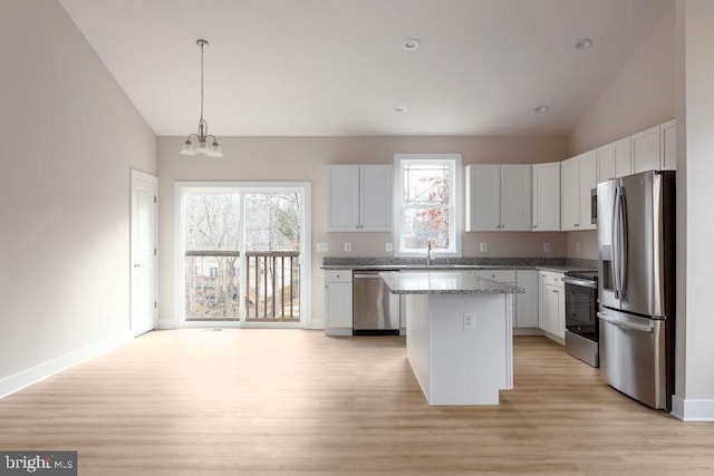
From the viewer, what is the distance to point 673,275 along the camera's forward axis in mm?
3078

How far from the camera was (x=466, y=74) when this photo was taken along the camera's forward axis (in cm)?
480

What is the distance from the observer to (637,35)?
4.27 meters

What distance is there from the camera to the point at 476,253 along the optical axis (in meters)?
6.09

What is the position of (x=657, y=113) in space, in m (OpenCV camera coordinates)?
(2.96, -1.23, 4.23)

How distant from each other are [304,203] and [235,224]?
1.07 meters

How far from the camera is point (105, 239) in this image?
4.84 m

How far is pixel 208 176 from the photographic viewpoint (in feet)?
20.0

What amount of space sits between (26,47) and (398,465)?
4388 mm

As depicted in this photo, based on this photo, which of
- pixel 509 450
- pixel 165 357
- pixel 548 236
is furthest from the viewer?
pixel 548 236

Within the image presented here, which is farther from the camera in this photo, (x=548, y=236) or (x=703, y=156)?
(x=548, y=236)

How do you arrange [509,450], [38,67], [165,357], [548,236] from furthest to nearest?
[548,236] > [165,357] > [38,67] > [509,450]

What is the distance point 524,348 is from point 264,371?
293 centimetres

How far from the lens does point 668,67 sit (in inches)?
160

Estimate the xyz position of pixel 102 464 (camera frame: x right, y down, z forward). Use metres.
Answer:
(-1.40, 1.24, 2.36)

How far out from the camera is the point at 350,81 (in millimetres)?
4953

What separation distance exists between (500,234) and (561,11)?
2.95 m

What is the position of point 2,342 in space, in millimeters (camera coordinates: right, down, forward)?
(-2818, 834, 3418)

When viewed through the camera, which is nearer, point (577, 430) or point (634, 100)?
point (577, 430)

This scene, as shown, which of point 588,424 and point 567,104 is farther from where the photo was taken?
point 567,104

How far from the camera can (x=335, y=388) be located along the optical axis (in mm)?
3582

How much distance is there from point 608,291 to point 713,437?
1.21 metres

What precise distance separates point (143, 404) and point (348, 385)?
1599 millimetres
